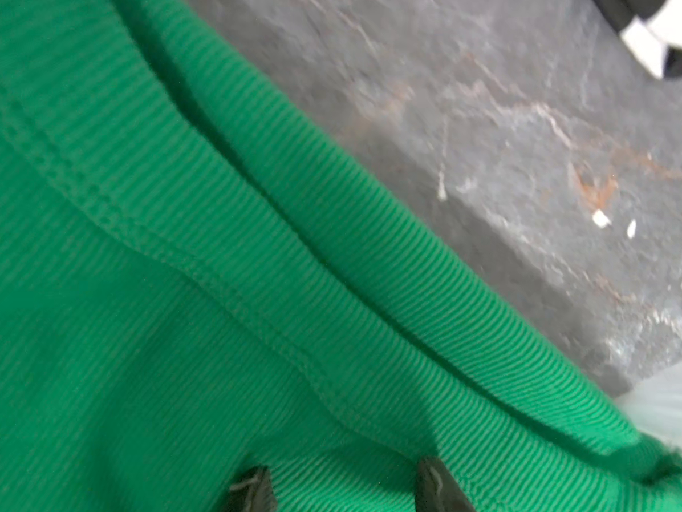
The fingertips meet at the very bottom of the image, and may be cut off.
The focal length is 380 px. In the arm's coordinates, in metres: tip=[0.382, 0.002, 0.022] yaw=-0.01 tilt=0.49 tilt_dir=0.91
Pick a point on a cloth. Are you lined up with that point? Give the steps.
Cloth: pixel (121, 296)
Going straight down, the gripper lands at: (342, 494)
Offset right in the picture ≈ -0.048 m
Offset up in the picture ≈ 0.048 m
Picture right, in the arm's axes = (cos(yaw), sin(yaw)) = (cos(-0.01), sin(-0.01)) = (1.000, -0.010)
Picture up, in the arm's axes = (-sin(yaw), cos(yaw)) = (0.010, 1.000)
Move = offset right × picture right + offset up × picture up = -0.048 × (1.000, -0.010) + 0.048 × (0.010, 1.000) = (-0.048, 0.048) m
Target = tip + move = (0.382, 0.002) + (-0.048, 0.048) = (0.334, 0.050) m
Distance to move = √((-0.048)² + 0.048²) = 0.068 m
Lined up (within 0.02 m)? 0.068 ≥ 0.02, so no
